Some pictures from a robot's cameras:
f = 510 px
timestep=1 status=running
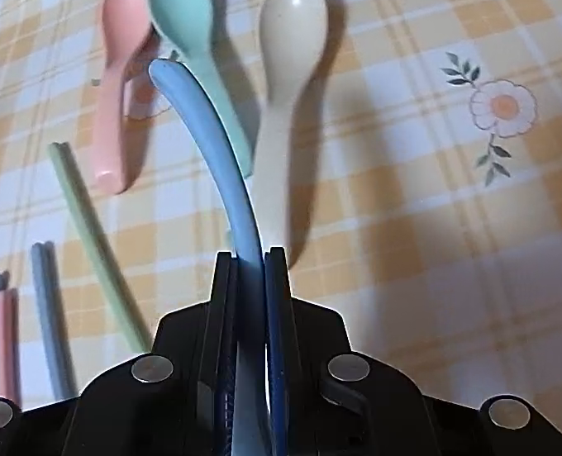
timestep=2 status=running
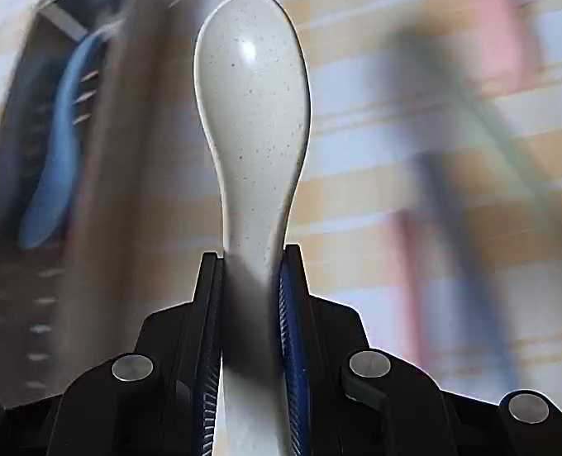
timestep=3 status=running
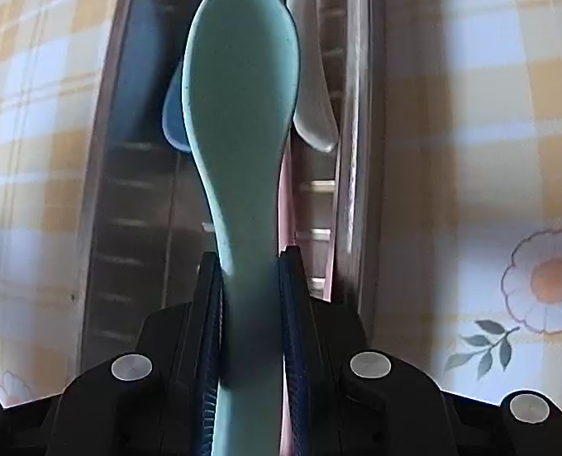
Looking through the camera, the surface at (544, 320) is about 13 cm away.
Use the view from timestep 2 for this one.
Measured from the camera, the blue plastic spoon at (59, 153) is 26 cm away.
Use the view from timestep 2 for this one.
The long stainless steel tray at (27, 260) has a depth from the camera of 27 cm.
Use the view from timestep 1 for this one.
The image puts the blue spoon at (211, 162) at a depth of 13 cm.
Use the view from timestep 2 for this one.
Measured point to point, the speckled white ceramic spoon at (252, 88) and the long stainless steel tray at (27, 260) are 21 cm apart.
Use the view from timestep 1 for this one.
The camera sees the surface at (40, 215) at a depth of 24 cm.
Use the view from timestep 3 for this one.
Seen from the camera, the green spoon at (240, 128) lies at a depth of 13 cm.
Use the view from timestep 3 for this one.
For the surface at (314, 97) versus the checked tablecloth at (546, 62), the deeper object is the surface at (314, 97).
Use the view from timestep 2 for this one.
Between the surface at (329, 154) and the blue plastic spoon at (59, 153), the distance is 15 cm.
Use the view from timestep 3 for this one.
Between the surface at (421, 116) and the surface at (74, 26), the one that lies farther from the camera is the surface at (74, 26).
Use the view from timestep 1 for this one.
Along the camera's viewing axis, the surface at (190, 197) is 22 cm out.
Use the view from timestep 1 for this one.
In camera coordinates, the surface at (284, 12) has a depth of 23 cm.
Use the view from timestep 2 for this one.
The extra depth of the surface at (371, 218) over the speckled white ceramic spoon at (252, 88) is 7 cm.
